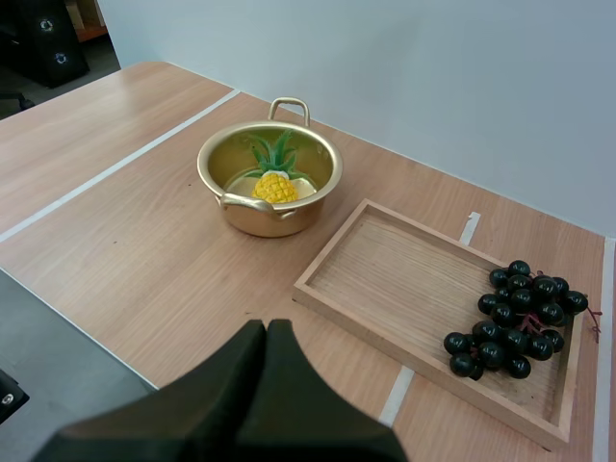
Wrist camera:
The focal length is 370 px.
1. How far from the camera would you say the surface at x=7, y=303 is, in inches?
45.3 inches
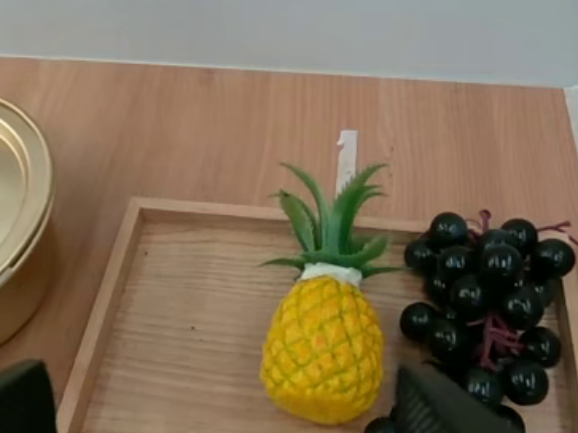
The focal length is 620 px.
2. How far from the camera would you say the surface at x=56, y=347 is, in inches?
13.6 inches
